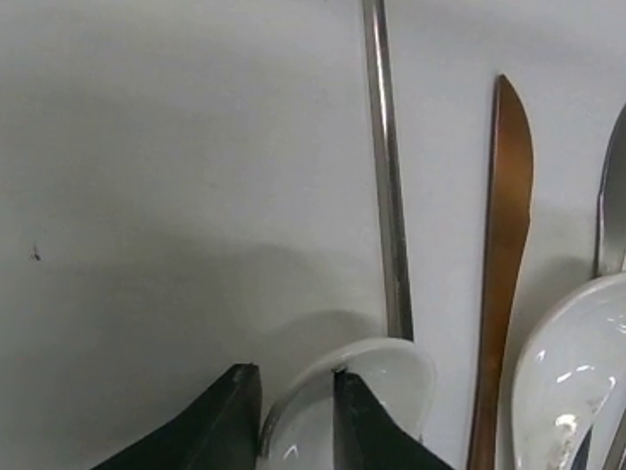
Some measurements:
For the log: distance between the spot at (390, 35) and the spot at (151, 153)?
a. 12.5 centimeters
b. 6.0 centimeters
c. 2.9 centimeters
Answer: b
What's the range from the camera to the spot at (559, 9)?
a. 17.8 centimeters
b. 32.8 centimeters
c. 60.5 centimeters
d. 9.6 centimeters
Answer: a
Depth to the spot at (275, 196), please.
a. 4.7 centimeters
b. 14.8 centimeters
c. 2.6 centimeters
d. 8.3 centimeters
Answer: b
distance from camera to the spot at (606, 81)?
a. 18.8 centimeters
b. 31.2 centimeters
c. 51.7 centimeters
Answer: a
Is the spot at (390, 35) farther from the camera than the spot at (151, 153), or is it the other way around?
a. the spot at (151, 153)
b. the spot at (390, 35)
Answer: b
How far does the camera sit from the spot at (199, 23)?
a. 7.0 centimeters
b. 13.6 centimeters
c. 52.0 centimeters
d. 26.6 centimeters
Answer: b
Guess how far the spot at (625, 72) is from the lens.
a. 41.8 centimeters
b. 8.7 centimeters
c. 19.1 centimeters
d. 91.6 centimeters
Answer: c
